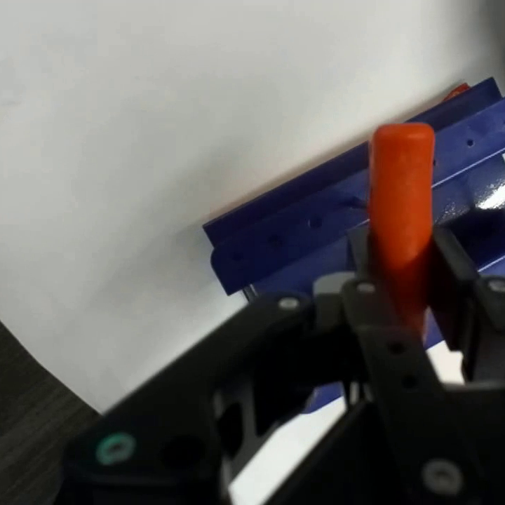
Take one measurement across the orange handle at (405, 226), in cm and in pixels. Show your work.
Real size ~ 1.8 cm
Edge pixels: (369, 225), (432, 227)
Apparent size = sqrt((432 - 369)**2 + (227 - 225)**2) = 63 px
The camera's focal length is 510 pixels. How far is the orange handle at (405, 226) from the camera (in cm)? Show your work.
Depth = focal length * real size / apparent size = 510 * 1.8 / 63 = 14.6 cm
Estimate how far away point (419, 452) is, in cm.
7.1
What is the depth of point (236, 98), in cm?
31.9
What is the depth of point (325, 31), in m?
0.32
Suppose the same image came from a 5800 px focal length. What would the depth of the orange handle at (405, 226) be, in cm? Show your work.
Depth = focal length * real size / apparent size = 5800 * 1.8 / 63 = 165.7 cm
